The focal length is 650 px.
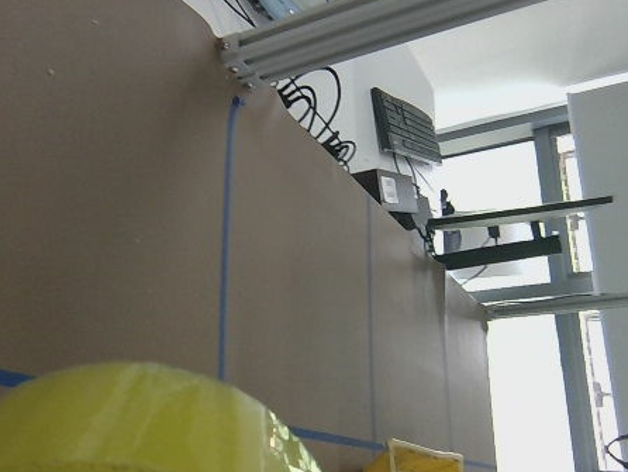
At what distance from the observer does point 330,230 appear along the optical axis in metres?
0.913

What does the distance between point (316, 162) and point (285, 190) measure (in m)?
0.110

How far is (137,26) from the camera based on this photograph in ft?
1.949

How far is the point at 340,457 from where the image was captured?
2.734 feet

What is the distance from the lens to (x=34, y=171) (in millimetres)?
459

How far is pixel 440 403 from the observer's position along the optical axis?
1.246 meters

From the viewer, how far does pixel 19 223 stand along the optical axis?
1.444 feet

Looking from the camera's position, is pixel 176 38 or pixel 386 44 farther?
pixel 386 44

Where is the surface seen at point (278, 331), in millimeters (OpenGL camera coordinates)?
(-41, -109, -739)

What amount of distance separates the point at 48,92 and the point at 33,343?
0.617 feet

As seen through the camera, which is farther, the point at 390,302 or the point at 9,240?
the point at 390,302

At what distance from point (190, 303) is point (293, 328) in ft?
0.663

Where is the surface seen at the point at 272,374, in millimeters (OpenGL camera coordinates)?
(-46, -153, -714)

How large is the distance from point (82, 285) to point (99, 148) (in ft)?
0.378

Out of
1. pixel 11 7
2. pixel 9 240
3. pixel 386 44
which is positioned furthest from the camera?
pixel 386 44

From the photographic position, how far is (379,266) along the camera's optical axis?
1061mm

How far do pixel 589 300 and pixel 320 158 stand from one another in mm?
984

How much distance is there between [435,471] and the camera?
1.046m

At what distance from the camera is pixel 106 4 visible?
56.1cm

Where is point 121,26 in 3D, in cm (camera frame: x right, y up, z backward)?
(-16.8, 18.3, -57.4)

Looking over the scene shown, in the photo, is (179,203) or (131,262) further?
(179,203)

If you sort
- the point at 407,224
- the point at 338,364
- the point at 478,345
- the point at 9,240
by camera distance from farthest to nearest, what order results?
1. the point at 478,345
2. the point at 407,224
3. the point at 338,364
4. the point at 9,240

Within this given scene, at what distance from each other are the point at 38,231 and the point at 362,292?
1.973 feet
